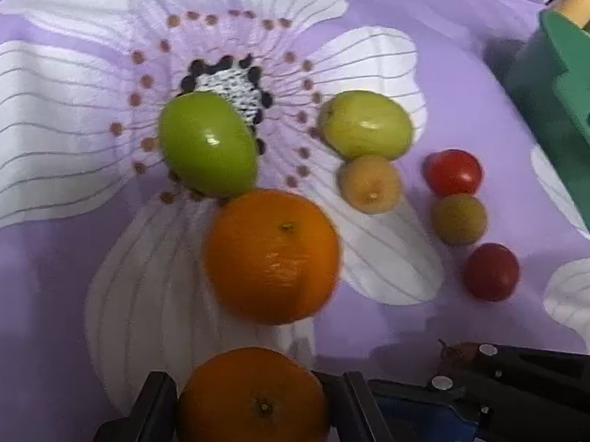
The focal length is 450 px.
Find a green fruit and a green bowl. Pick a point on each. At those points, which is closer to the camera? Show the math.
Green fruit: pixel (208, 143), depth ≈ 15.3 cm
Green bowl: pixel (573, 94), depth ≈ 19.5 cm
Comparison: 15.3 < 19.5
Answer: green fruit
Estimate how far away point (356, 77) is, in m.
0.211
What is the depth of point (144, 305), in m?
0.140
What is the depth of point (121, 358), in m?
0.125
